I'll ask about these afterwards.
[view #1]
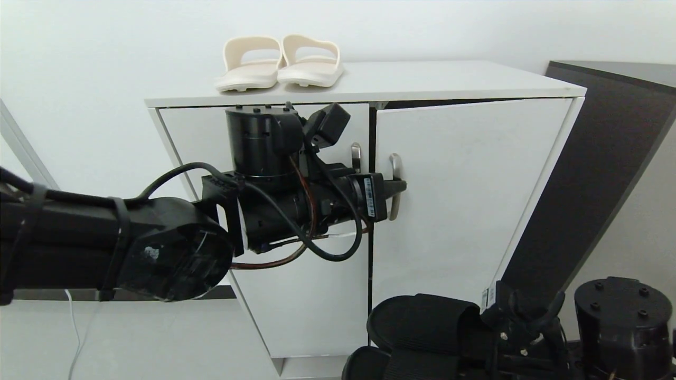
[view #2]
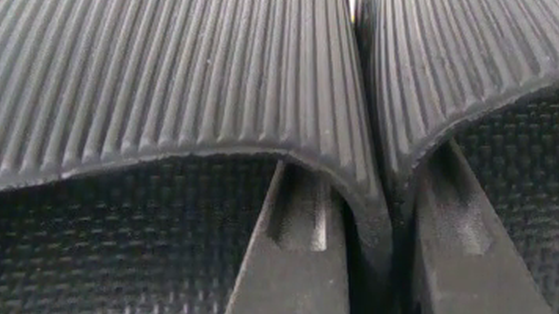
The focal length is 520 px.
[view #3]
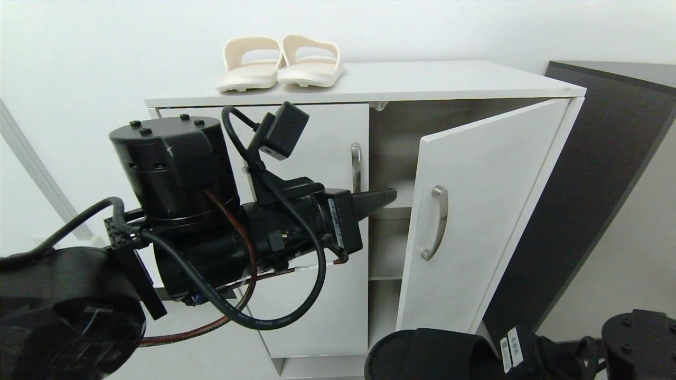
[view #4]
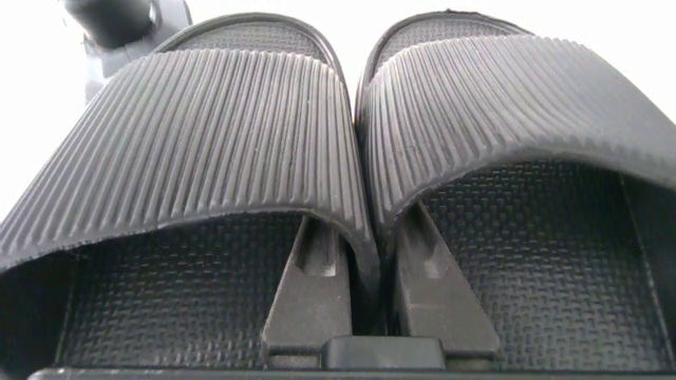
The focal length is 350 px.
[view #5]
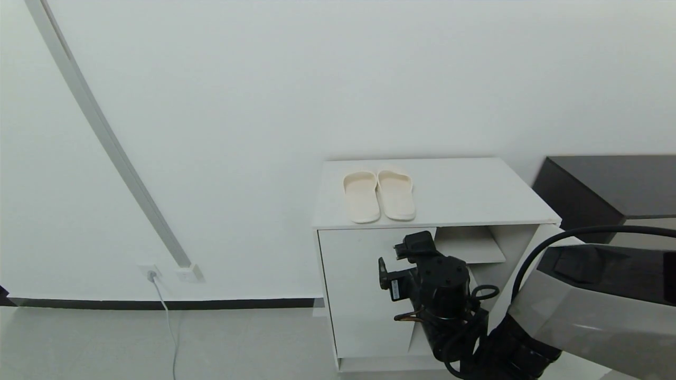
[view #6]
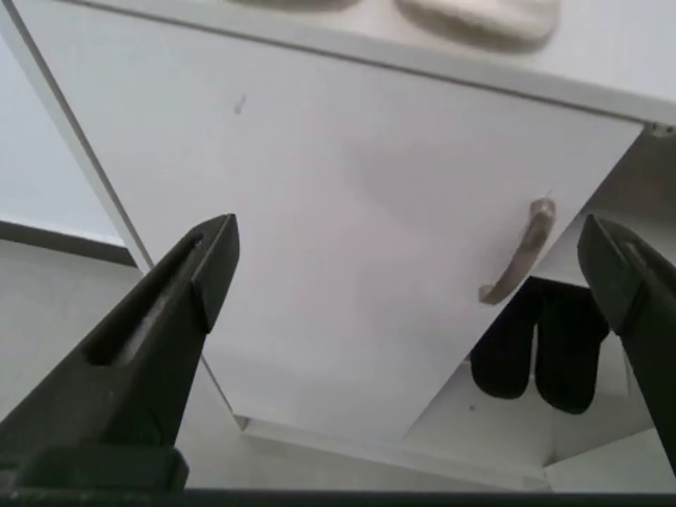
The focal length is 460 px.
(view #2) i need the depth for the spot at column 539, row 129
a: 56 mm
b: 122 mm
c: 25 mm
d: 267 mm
b: 122 mm
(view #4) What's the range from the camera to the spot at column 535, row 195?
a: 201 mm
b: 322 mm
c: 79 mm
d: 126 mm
d: 126 mm
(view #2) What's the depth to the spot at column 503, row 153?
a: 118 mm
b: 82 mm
a: 118 mm
